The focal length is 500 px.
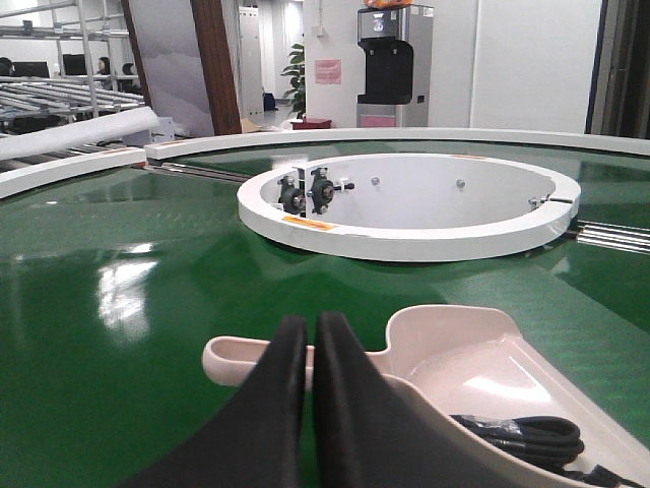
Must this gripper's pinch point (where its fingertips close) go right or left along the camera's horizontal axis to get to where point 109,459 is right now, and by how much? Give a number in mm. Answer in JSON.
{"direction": "left", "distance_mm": 137}

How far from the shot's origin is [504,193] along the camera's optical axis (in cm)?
105.3

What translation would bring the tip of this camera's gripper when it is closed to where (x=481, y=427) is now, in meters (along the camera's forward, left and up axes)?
(0.203, -0.109, -0.101)

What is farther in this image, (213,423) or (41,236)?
(41,236)

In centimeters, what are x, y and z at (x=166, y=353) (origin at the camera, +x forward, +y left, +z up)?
(46.4, 13.3, -12.0)

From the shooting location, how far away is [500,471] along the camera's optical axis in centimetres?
26.9

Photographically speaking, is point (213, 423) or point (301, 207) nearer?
point (213, 423)

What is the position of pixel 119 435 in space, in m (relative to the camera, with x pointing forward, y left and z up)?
(0.365, 0.138, -0.153)

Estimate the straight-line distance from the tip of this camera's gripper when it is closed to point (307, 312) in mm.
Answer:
420

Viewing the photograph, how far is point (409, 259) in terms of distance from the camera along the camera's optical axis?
639 millimetres

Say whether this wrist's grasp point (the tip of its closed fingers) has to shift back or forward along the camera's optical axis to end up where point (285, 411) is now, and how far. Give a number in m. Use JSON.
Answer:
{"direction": "back", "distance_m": 0.044}

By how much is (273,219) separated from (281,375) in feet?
2.083

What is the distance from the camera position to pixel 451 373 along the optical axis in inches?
16.64

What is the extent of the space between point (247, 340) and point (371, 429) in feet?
0.829

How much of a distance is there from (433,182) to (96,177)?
2.638 feet

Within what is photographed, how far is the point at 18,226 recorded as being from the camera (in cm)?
85.2

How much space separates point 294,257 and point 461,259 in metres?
0.220

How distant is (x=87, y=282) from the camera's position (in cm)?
62.4

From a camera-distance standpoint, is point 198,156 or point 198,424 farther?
point 198,156

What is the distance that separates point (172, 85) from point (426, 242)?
1692mm

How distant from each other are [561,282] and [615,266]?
0.323 ft

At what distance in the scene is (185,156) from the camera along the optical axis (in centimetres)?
149.8

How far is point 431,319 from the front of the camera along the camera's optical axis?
433 mm

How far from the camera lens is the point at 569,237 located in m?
0.733

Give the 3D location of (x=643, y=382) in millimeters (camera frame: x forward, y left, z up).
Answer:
(406, -268, -129)

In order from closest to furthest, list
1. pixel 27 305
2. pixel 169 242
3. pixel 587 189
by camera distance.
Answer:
pixel 27 305
pixel 169 242
pixel 587 189

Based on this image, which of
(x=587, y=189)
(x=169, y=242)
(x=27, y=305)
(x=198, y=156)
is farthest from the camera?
(x=198, y=156)
